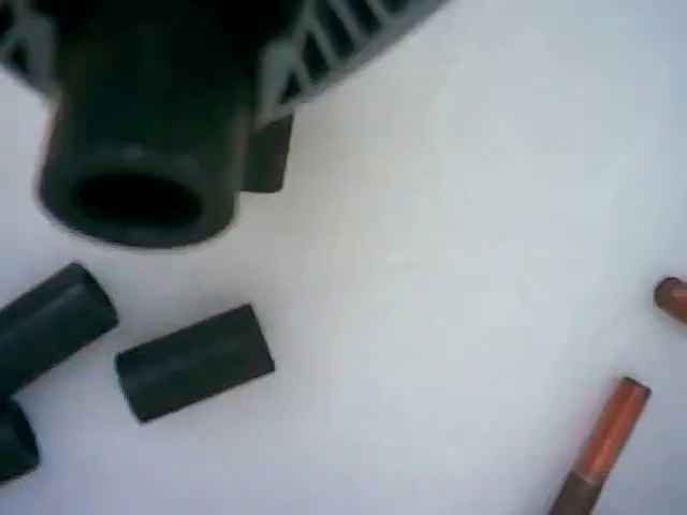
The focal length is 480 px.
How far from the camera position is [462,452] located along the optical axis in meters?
0.212

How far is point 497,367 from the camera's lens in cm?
21.4

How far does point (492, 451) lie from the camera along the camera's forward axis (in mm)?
212

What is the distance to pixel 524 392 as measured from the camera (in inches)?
8.44

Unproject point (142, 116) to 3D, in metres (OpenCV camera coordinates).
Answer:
(-0.023, -0.015, 0.053)

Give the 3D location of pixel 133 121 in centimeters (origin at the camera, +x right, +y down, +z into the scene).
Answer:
(-2.4, -1.5, 5.2)

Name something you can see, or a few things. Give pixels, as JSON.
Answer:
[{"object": "black held sleeve", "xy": [139, 176]}]

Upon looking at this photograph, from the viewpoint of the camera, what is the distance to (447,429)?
0.699 feet

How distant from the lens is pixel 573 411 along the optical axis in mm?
214

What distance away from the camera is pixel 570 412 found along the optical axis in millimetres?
214

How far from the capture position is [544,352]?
0.704 feet
